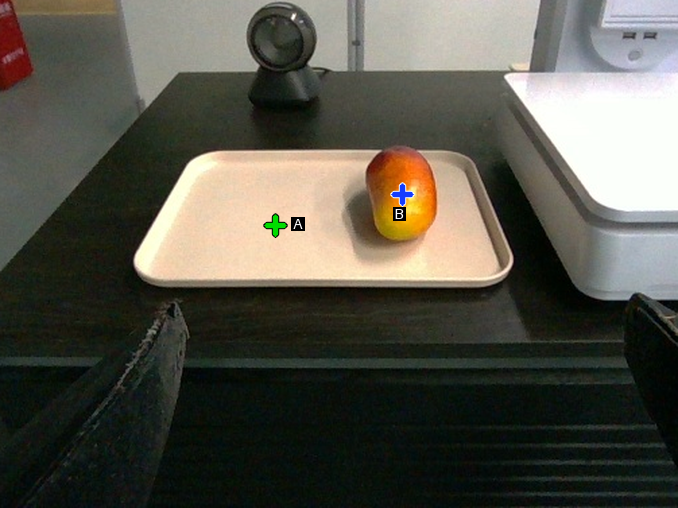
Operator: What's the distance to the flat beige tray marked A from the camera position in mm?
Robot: 495 mm
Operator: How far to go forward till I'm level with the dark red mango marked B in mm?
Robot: 312 mm
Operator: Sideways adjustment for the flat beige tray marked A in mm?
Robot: Left 77 mm
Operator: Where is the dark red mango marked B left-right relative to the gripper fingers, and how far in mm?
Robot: Right 33 mm
